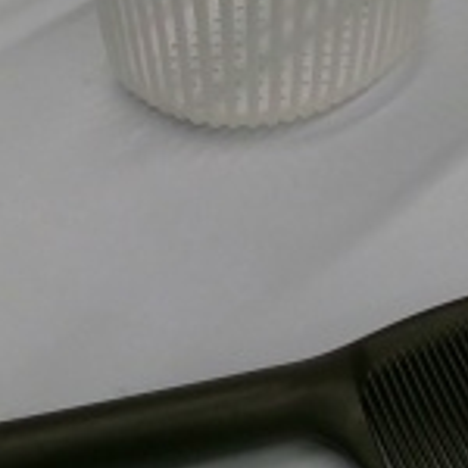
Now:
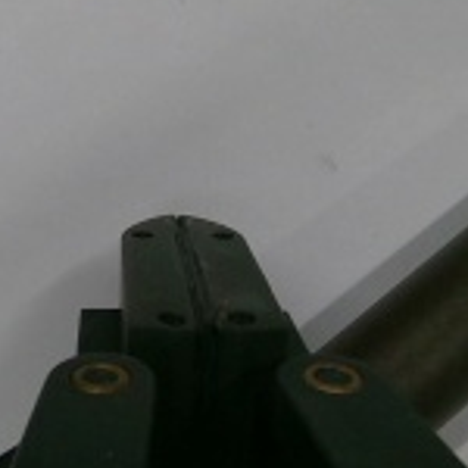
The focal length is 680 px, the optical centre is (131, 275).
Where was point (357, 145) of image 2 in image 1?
[138, 379]
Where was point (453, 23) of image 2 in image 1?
[202, 300]
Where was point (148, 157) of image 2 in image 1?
[7, 390]
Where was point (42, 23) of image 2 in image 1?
out of view
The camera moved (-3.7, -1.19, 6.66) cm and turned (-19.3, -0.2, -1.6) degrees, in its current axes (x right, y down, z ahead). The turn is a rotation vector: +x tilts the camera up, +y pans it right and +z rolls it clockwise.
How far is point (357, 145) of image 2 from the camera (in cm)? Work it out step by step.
In image 1: (138, 379)
Lens distortion: small
With the camera's turn undone = (138, 379) rotated by (19.3, 0.2, 1.6) degrees = (141, 148)
Shift in x = 141 - 357 = -216 px
Pixels from centre = 141 - 131 = 10 px
Depth = (focal length × move right - pixels from centre × move ahead) / shift = (680 × (-3.7) - 10 × 6.66) / (-216) = (-2516 - 66.6) / (-216) = -2582.6 / (-216) = 12.0 cm
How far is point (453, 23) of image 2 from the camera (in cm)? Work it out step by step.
In image 1: (202, 300)
Lens distortion: small
With the camera's turn undone = (202, 300) rotated by (19.3, 0.2, 1.6) degrees = (210, 67)
Shift in x = 210 - 453 = -243 px
Pixels from centre = 210 - 131 = 79 px
Depth = (focal length × move right - pixels from centre × move ahead) / shift = (680 × (-3.7) - 79 × 6.66) / (-243) = (-2516 - 526.14) / (-243) = -3042.14 / (-243) = 12.5 cm
